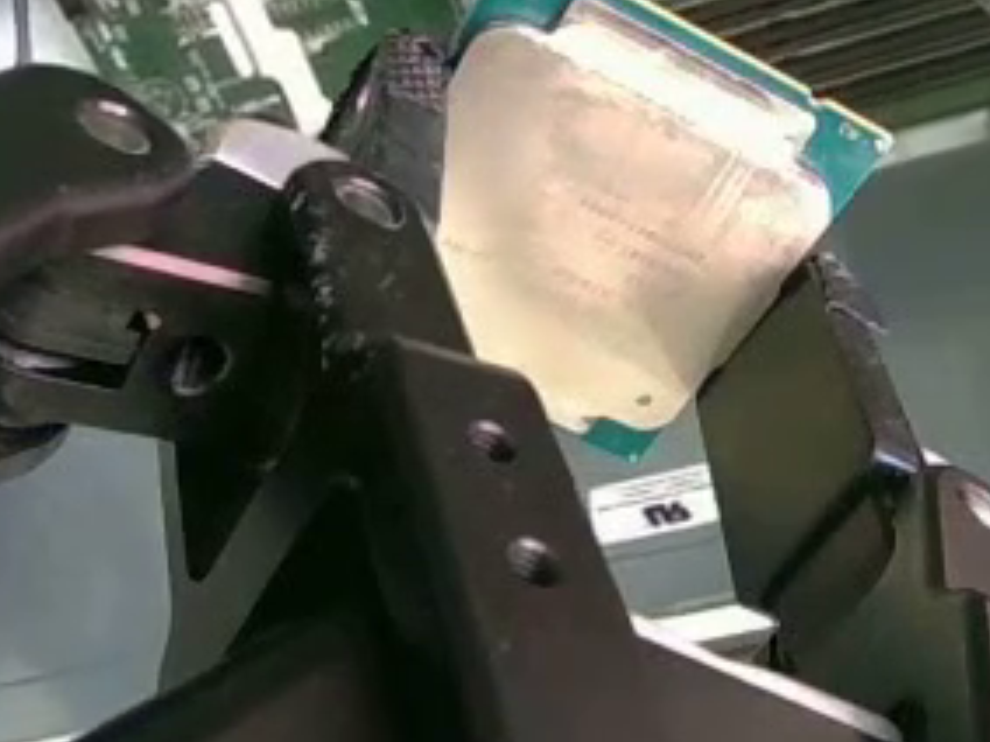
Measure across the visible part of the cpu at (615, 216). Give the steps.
Actual span ≈ 3.9 cm
Edges: (445, 119), (767, 303)
Span in the image = √((767 - 445)² + (303 - 119)²) = 371 px
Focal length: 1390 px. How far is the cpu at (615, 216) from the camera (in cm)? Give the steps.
Depth = focal length × actual span / span in the image = 1390 × 3.9 / 371 = 14.6 cm
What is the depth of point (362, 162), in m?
0.133
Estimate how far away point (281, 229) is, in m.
0.113
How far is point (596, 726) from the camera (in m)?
0.070
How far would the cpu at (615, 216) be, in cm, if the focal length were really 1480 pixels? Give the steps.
Depth = focal length × actual span / span in the image = 1480 × 3.9 / 371 = 15.6 cm
